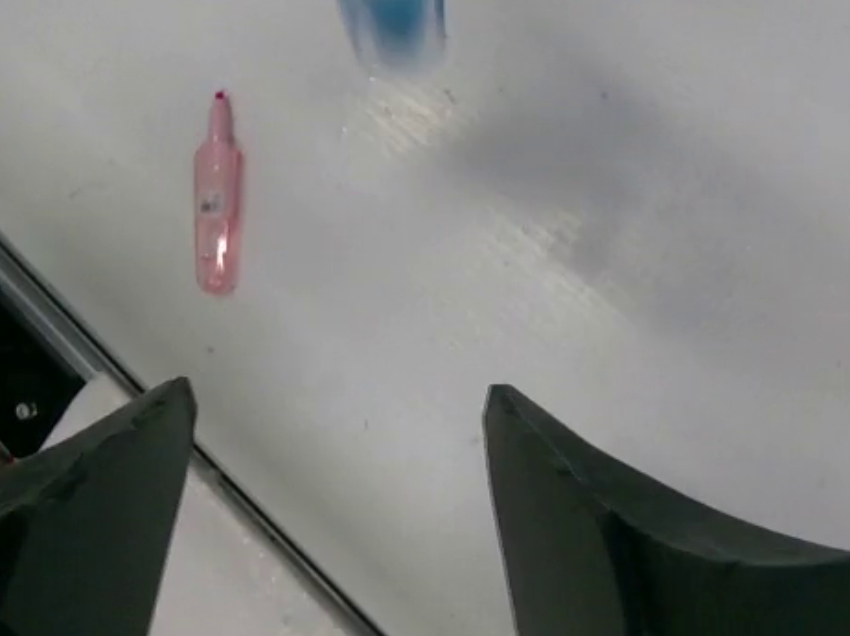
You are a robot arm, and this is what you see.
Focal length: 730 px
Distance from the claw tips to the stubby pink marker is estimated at twenty-nine centimetres.
